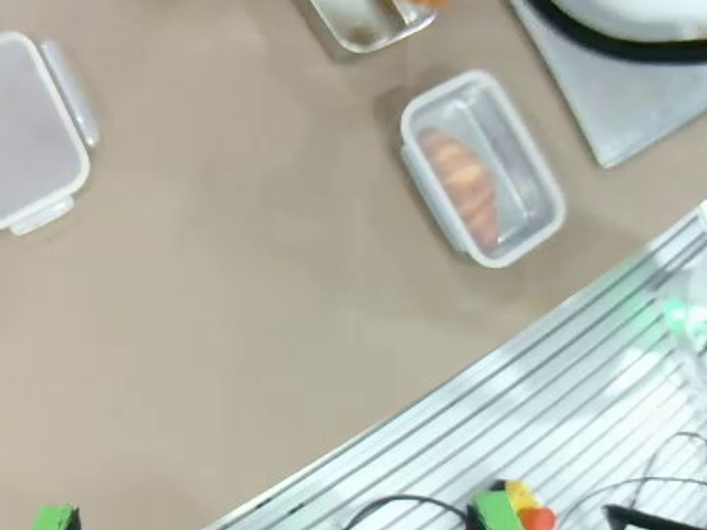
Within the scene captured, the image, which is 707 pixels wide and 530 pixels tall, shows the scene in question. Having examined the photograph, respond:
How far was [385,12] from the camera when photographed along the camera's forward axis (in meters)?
0.74

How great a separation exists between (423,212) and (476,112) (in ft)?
0.43

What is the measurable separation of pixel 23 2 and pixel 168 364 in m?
0.41

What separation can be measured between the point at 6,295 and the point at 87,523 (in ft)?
0.78

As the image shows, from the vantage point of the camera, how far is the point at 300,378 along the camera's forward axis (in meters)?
0.67

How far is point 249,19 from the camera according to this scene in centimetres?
69.3

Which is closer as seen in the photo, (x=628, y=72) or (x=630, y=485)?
(x=628, y=72)

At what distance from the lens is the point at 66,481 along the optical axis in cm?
59.2

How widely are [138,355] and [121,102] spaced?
25.2cm

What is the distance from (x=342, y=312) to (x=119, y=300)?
0.22 meters

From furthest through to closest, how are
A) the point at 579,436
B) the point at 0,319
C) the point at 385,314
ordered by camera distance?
the point at 579,436
the point at 385,314
the point at 0,319

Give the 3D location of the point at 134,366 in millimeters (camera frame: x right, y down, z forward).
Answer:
(-208, 96, 624)

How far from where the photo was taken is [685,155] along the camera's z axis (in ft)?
2.87

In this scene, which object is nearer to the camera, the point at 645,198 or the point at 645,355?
the point at 645,198

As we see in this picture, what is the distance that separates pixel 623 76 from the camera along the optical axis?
0.85 m

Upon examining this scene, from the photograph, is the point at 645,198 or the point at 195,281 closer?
the point at 195,281

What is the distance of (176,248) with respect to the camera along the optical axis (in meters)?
0.65

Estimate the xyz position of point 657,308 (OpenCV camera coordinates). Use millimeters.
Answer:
(477, 59, 1001)

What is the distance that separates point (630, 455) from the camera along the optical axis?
0.97m

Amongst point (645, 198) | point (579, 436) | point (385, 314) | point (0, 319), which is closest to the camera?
point (0, 319)

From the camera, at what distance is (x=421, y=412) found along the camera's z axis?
860 mm

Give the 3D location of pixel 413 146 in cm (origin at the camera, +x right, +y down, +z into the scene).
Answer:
(6.1, -11.8, 67.3)

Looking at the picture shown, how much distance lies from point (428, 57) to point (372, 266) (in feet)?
0.83
